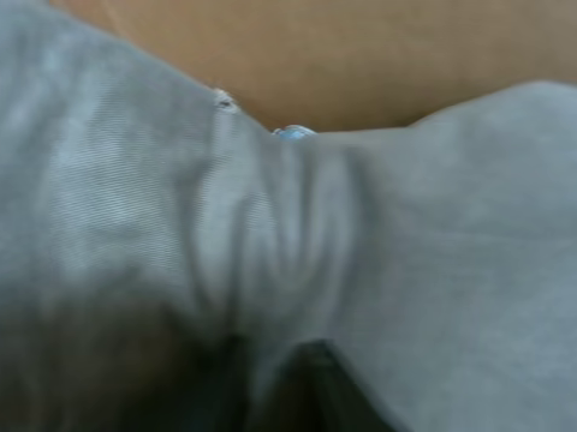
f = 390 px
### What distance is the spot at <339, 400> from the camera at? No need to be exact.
about 3 inches

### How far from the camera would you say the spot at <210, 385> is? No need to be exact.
about 3 inches

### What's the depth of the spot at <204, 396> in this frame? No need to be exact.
about 3 inches

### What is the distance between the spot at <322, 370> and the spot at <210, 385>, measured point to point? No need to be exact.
about 1 inch

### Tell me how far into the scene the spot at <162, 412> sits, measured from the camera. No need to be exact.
about 2 inches

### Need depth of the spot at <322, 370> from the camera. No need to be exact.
about 3 inches

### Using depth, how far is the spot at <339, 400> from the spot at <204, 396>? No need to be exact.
about 1 inch

